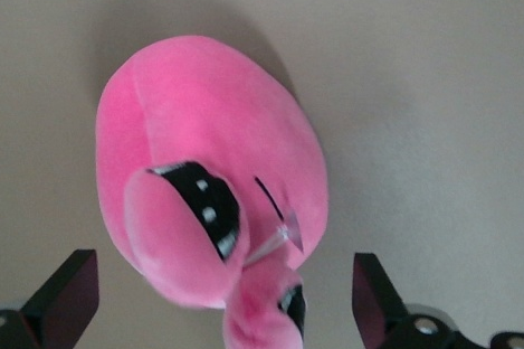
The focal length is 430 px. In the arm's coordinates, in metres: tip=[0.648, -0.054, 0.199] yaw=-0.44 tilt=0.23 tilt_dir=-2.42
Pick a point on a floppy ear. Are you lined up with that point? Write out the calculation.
Floppy ear: at (262, 346)
Going straight down, the gripper lands at: (230, 260)
Error right in the picture ≈ 0.013 m
Error up in the picture ≈ -0.041 m
Picture right, in the arm's axes = (cos(yaw), sin(yaw)) = (cos(-0.44), sin(-0.44)) = (0.905, -0.426)
Picture up, in the arm's axes = (-sin(yaw), cos(yaw)) = (0.426, 0.905)
Move = error right × picture right + error up × picture up = 0.013 × (0.905, -0.426) + (-0.041) × (0.426, 0.905) = (-0.006, -0.043) m
Target = tip + move = (0.648, -0.054) + (-0.006, -0.043) = (0.642, -0.097) m
Distance to move = √((-0.006)² + (-0.043)²) = 0.043 m
Lined up (within 0.02 m)? 0.043 ≥ 0.02, so no
